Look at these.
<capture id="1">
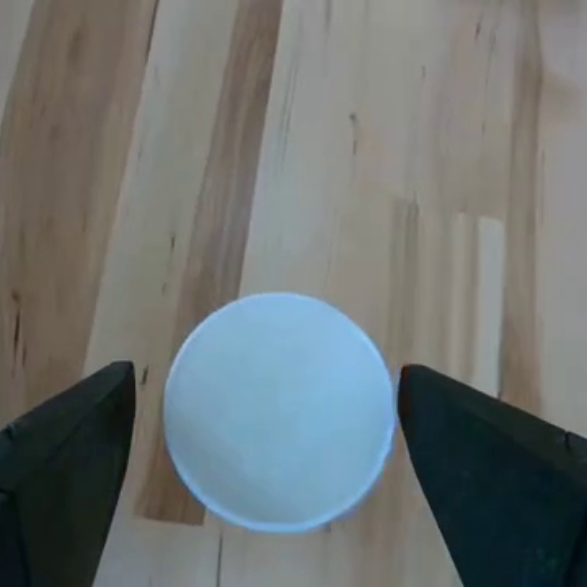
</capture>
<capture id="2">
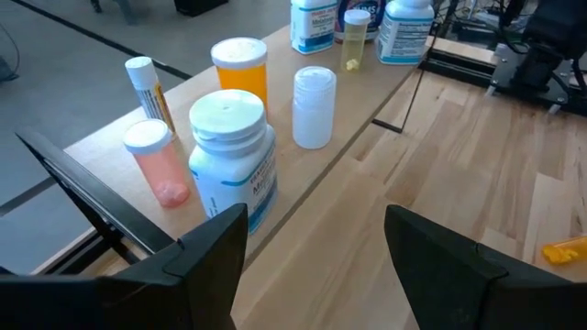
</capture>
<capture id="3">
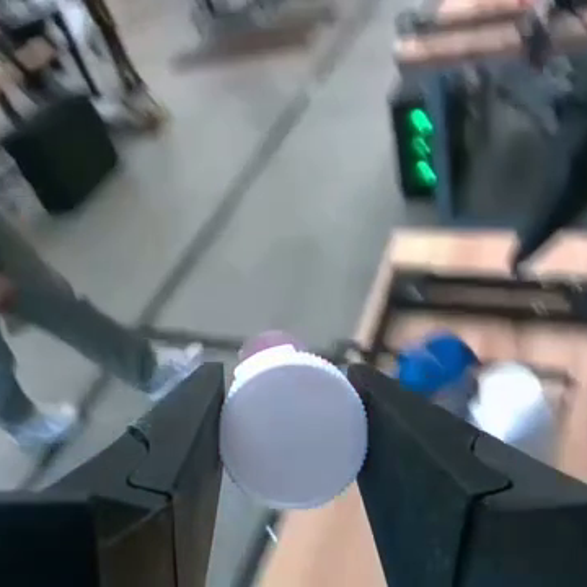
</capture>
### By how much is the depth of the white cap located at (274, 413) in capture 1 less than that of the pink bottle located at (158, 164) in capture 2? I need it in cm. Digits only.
8.5

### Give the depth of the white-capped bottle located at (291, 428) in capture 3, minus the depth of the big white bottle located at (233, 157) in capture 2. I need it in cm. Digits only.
-6.4

